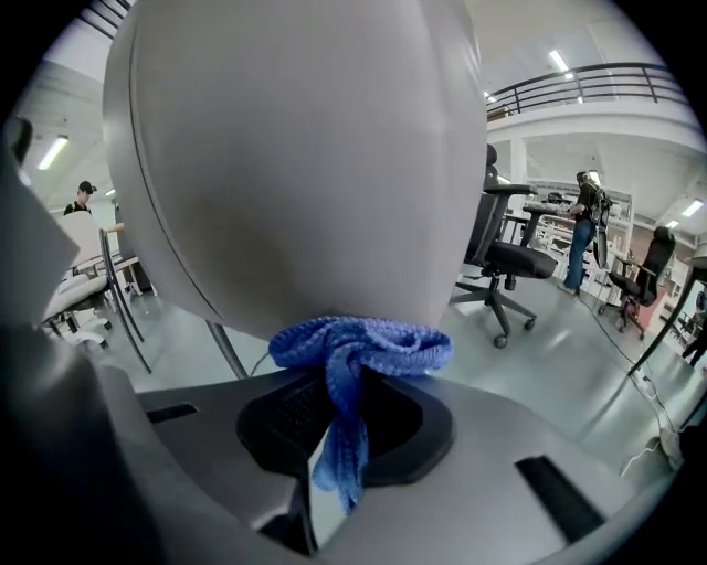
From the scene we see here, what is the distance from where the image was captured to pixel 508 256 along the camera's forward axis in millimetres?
633

